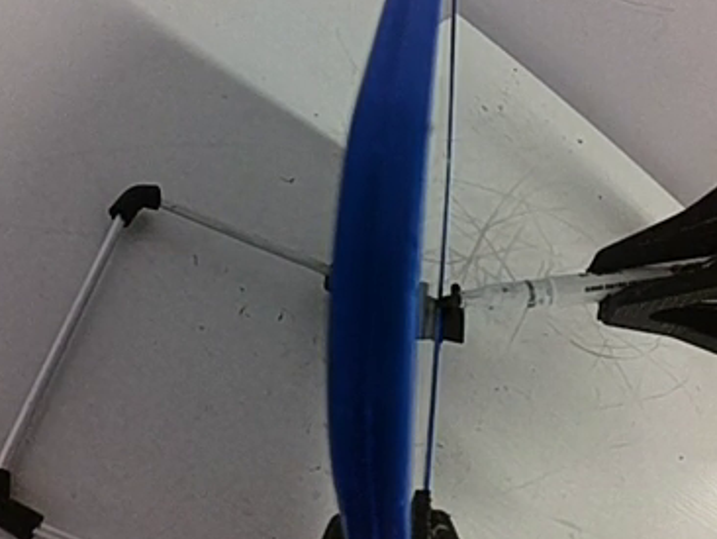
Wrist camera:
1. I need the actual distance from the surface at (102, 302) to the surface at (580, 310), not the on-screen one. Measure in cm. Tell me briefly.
The Euclidean distance from the surface at (102, 302) to the surface at (580, 310) measures 30.3 cm.
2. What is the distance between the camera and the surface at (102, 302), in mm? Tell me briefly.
Seen from the camera, the surface at (102, 302) lies at a depth of 249 mm.
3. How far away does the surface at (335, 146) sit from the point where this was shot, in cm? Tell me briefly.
The estimated depth of the surface at (335, 146) from the camera is 39.3 cm.
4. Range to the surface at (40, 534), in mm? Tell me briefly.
The z-distance from the camera to the surface at (40, 534) is 184 mm.
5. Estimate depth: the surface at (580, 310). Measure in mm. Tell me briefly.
The distance from the camera to the surface at (580, 310) is 425 mm.
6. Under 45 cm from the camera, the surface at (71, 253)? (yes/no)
Yes.
